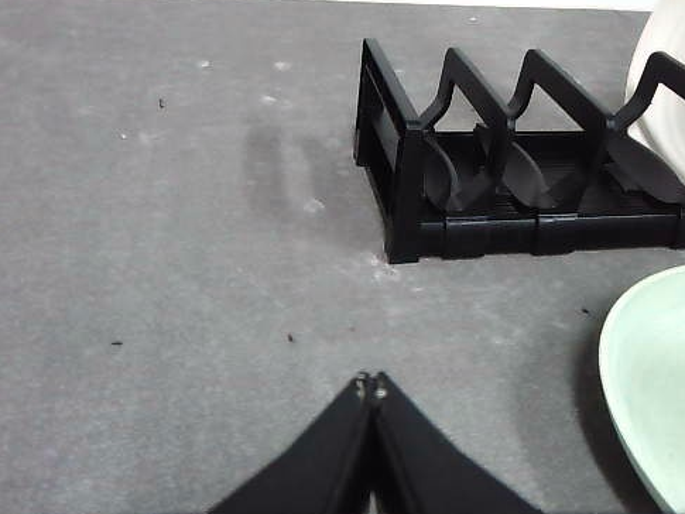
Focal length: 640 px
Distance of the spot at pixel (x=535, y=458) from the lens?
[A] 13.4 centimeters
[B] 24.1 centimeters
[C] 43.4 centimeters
B
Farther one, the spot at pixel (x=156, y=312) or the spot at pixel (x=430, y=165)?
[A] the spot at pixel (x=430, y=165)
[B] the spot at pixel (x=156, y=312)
A
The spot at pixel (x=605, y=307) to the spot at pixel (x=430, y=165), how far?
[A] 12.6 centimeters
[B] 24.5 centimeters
A
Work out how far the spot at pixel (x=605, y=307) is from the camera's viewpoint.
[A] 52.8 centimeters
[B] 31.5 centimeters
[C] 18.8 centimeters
B
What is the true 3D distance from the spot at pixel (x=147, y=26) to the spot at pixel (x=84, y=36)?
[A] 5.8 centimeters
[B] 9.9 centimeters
A
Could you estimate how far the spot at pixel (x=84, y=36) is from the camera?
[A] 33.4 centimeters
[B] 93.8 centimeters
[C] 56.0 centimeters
C
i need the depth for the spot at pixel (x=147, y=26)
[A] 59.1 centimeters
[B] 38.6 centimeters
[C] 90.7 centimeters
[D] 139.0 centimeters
A
